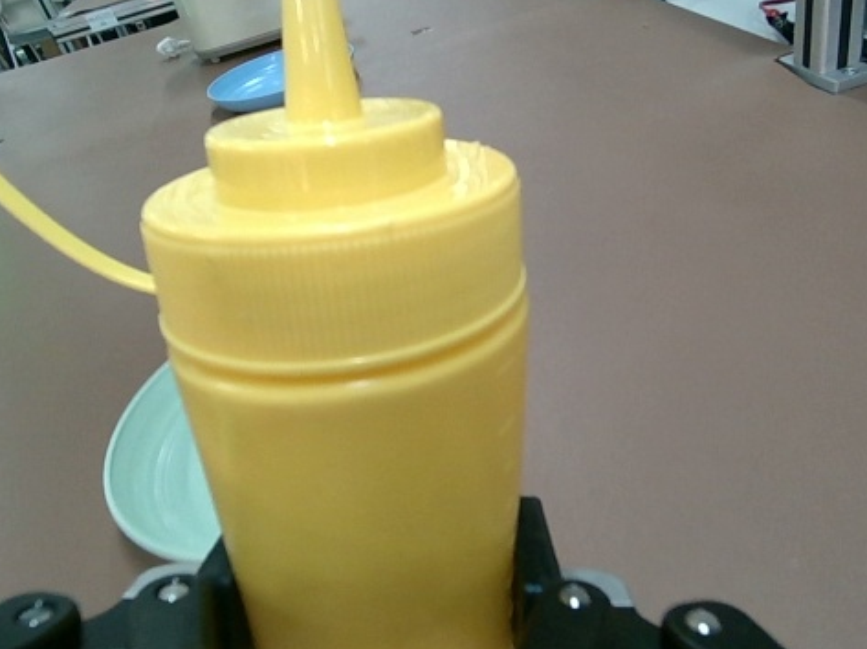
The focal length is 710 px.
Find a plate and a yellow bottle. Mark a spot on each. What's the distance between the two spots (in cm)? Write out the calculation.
Plate: pixel (153, 475), depth ≈ 36.9 cm
Yellow bottle: pixel (340, 274), depth ≈ 8.7 cm
Offset across the image ≈ 17.4 cm
Depth offset = 36.9 - 8.7 = 28.2 cm
Total distance = sqrt(offset across the image^2 + depth offset^2) = sqrt(17.4^2 + 28.2^2) = 33.1 cm
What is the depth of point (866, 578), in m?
0.255
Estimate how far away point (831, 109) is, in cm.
55.4
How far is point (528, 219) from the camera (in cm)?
51.8
